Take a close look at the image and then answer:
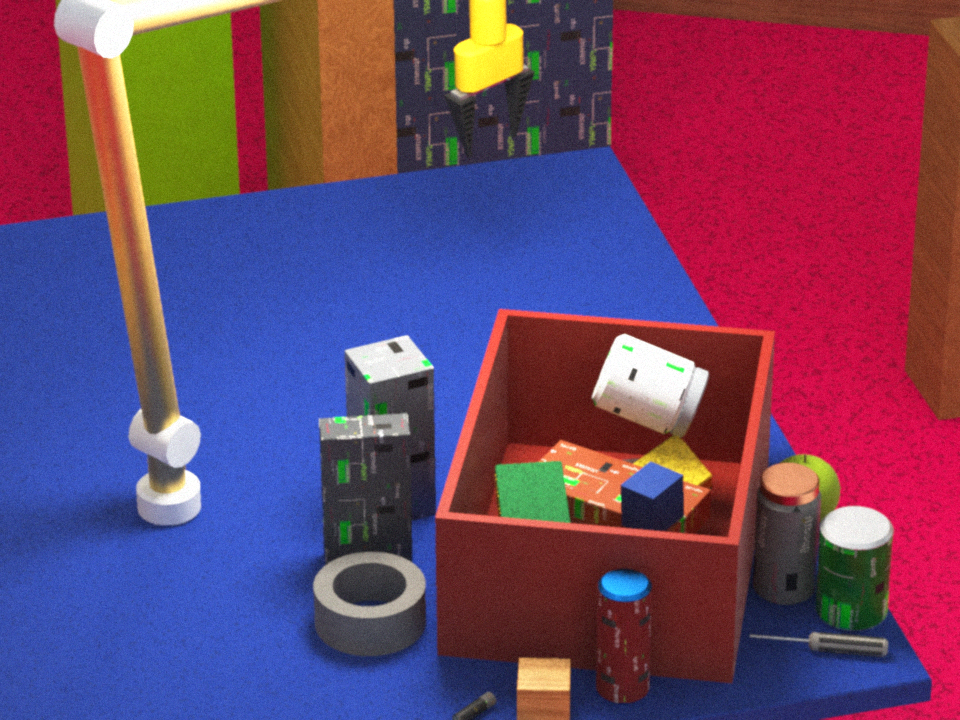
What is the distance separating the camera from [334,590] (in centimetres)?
343.3

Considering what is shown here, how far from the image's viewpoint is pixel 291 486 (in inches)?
143.78

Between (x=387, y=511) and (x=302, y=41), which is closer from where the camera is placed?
(x=387, y=511)

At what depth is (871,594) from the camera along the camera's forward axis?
3.398 meters

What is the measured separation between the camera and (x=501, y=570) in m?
3.325

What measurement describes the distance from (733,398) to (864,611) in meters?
0.334

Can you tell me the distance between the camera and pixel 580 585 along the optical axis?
10.889ft

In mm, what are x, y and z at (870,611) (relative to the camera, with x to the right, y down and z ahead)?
(398, 256, 3410)

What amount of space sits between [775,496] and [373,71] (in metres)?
1.506

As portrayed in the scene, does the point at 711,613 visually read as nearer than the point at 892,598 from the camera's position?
Yes

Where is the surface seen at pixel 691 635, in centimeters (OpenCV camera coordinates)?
(21.0, 27.4, 332.9)

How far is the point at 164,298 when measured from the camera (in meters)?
3.988

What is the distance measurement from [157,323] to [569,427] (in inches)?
19.82

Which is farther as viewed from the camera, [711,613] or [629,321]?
[629,321]

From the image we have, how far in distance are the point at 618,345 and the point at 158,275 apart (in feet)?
2.466

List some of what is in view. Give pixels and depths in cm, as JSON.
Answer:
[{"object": "jar", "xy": [650, 386], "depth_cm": 349.7}]

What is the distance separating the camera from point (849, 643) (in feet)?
11.090

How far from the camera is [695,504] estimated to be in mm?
3427
